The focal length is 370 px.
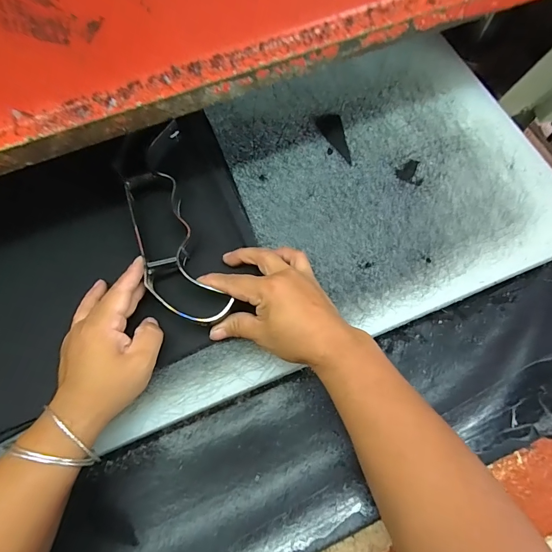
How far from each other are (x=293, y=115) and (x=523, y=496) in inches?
18.52

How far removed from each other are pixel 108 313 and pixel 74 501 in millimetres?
186

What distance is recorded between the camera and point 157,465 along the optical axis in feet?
1.17

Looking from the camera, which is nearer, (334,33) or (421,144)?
(334,33)

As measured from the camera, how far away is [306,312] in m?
0.31

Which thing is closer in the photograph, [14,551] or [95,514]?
[14,551]

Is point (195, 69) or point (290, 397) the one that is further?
point (290, 397)

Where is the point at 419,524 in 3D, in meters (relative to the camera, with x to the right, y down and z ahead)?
(0.095, 0.163, 0.243)

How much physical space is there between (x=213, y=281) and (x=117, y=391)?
121 millimetres

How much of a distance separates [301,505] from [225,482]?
0.07 meters

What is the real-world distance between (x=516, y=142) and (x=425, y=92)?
12.8 cm

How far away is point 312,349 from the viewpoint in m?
0.30

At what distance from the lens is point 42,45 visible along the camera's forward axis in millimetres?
255

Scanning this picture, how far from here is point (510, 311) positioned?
413 millimetres

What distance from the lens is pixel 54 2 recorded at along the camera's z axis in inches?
9.28

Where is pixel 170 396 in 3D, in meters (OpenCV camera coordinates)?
(-0.100, 0.114, 0.349)

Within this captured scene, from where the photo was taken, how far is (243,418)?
372mm

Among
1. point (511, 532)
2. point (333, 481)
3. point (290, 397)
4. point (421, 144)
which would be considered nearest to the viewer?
point (511, 532)

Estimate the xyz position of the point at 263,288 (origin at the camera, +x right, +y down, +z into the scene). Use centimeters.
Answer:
(-1.1, 1.1, 31.6)

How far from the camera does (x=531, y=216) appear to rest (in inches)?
16.26

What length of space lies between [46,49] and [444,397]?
449 mm

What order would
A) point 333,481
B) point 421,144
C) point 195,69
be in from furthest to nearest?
point 421,144 → point 333,481 → point 195,69

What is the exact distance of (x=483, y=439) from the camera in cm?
34.8
